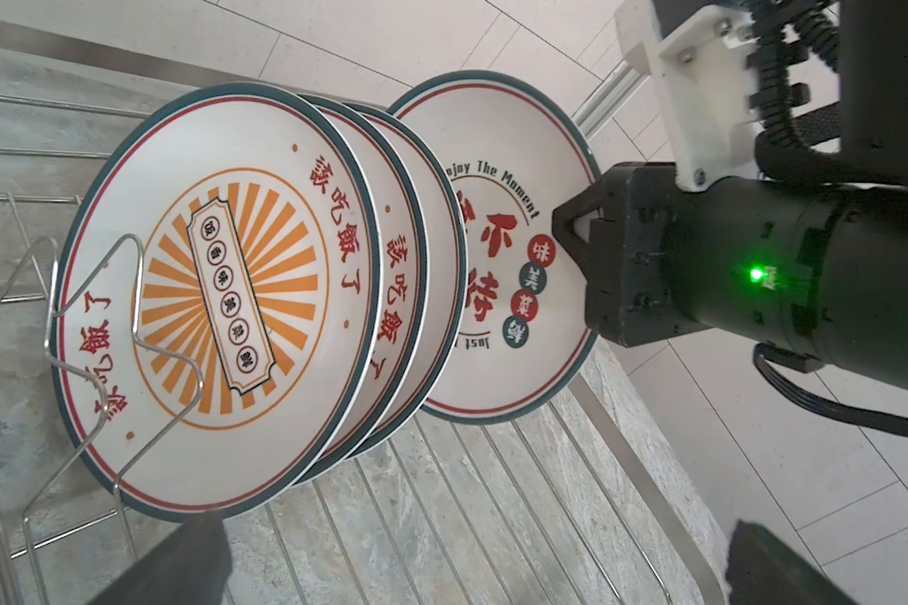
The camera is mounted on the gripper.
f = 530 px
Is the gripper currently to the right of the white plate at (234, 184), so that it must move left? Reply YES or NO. YES
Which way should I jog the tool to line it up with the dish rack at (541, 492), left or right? right
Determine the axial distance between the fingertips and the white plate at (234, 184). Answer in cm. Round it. 18 cm
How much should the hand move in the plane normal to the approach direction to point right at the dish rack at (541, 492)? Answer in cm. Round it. right 6 cm, down 29 cm
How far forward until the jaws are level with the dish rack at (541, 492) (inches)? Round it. 10 in
